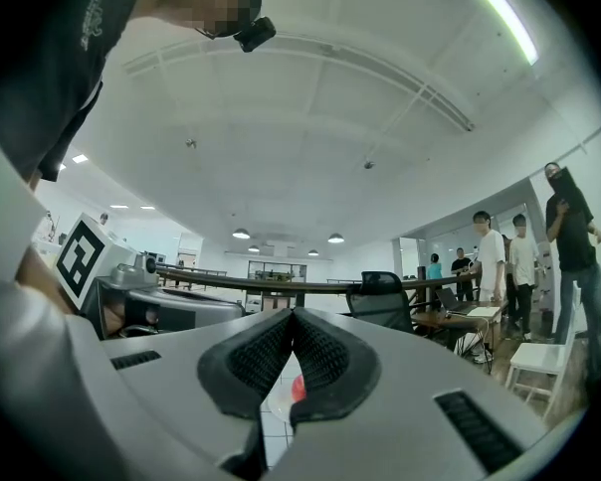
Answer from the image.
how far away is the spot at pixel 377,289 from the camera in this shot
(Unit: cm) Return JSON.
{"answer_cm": 99.6}
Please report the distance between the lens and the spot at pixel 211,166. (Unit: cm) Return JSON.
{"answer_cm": 302.0}
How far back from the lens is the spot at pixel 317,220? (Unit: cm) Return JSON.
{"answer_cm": 554.7}
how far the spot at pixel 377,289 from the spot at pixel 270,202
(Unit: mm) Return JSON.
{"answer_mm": 4167}
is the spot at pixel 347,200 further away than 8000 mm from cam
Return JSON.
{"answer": false}
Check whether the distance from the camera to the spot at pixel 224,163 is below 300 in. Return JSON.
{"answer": true}
